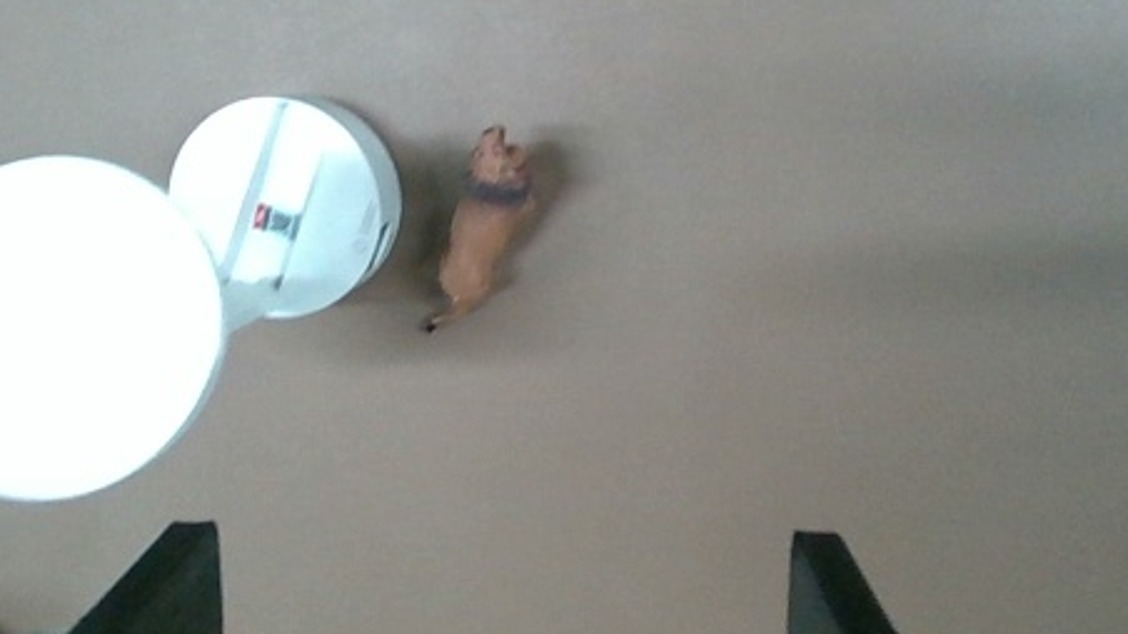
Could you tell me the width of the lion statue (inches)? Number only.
1.3
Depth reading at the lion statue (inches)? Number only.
18.6
